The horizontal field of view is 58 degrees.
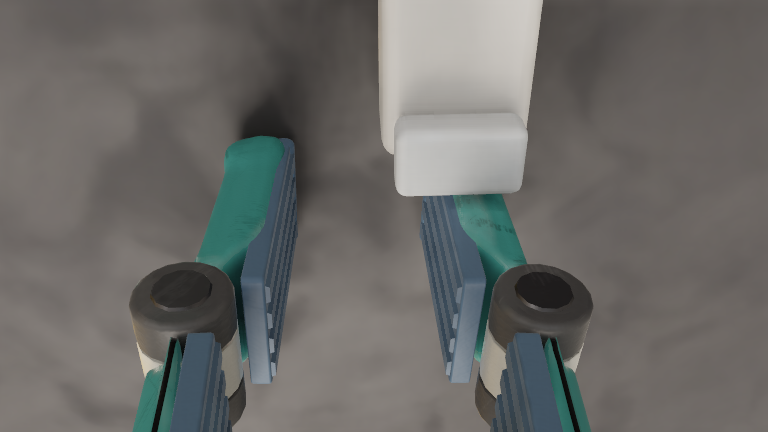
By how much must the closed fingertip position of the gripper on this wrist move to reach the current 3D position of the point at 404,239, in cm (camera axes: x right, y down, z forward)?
(0.9, 0.3, 2.1)

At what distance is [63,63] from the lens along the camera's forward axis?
0.426ft

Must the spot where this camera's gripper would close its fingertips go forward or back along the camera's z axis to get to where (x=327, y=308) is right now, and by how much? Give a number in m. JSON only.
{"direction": "forward", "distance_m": 0.033}

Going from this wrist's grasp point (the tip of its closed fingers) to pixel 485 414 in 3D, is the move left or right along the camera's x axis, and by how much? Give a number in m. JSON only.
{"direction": "right", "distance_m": 0.021}

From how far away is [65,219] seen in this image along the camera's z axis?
0.150 metres

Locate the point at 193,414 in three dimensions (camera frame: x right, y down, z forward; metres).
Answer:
(-0.023, 0.024, 0.084)

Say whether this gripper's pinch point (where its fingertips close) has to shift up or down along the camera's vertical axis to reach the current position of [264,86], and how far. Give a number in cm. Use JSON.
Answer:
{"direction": "up", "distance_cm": 2.8}

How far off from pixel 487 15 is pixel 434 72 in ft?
0.041

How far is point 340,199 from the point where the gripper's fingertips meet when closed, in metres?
0.016

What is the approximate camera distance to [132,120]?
0.137 metres

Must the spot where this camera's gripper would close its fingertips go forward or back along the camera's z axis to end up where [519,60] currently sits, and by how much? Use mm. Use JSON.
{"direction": "back", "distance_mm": 22}

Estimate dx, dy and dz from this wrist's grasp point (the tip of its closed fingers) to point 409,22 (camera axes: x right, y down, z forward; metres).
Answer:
(0.009, -0.033, -0.027)

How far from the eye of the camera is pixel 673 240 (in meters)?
0.161

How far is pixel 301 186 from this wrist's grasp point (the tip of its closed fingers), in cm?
2.0

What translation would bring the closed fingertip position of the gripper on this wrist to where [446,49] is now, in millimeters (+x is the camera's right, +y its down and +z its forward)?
(15, -30, -24)

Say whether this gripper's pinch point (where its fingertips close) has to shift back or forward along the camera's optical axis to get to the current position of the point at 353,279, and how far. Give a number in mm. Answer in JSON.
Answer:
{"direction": "forward", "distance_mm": 27}

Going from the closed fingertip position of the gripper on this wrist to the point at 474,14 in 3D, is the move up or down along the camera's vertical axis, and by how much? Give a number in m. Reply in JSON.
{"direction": "up", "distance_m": 0.034}

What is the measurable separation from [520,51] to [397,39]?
0.020m

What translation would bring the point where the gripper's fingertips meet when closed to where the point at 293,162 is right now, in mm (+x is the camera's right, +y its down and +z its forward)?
(-13, -13, 2)
